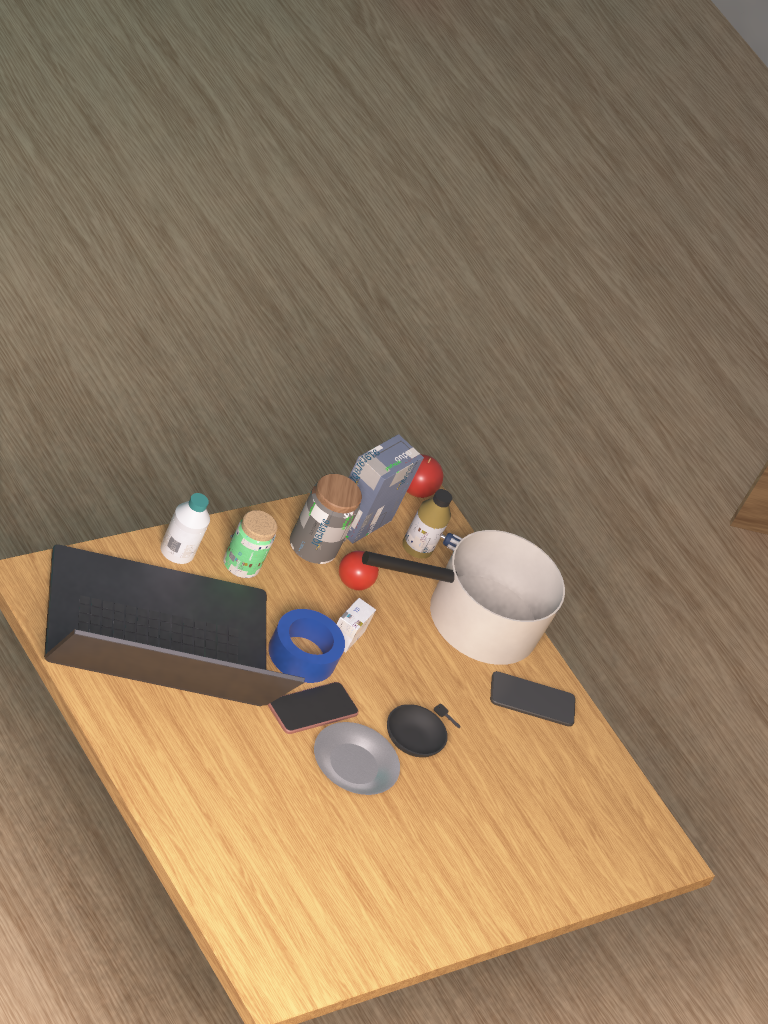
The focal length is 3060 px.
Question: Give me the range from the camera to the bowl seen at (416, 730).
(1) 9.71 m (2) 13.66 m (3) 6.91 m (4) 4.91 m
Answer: (4) 4.91 m

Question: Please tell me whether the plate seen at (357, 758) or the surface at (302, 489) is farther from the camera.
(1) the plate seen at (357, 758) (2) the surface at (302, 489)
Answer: (2) the surface at (302, 489)

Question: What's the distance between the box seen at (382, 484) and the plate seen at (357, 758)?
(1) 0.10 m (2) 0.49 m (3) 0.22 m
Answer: (2) 0.49 m

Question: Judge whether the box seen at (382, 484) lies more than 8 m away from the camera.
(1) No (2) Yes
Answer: (1) No

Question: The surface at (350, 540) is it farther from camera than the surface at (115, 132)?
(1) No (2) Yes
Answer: (1) No

